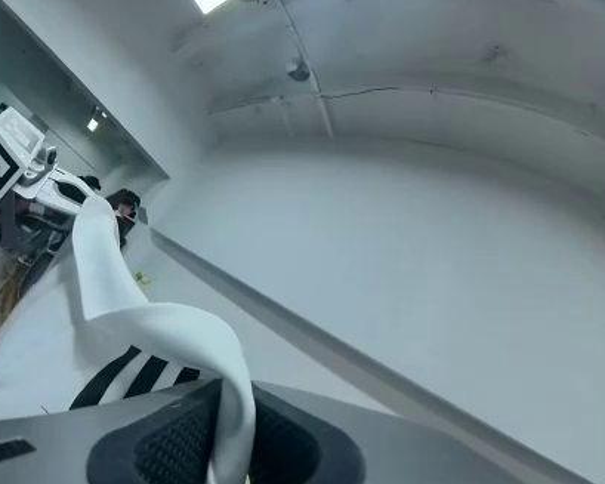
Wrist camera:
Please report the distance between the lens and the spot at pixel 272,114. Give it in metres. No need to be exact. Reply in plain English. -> The range from the camera to the spot at pixel 272,114 is 2.3 m.
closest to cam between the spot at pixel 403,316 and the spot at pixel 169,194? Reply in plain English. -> For the spot at pixel 403,316 versus the spot at pixel 169,194, closer to the camera is the spot at pixel 403,316.
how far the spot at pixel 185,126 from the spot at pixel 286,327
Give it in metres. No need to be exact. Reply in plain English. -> The Euclidean distance from the spot at pixel 185,126 to the spot at pixel 286,327 measures 2.7 m.
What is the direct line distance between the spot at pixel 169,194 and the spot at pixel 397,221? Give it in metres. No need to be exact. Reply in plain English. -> The Euclidean distance from the spot at pixel 169,194 to the spot at pixel 397,221 measures 2.4 m.
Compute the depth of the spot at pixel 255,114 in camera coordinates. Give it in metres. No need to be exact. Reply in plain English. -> From the viewpoint of this photo, the spot at pixel 255,114 is 2.4 m away.
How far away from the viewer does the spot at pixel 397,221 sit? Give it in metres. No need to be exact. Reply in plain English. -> The z-distance from the camera to the spot at pixel 397,221 is 1.4 m.
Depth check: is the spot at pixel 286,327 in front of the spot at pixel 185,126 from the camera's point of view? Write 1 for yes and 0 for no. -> 1
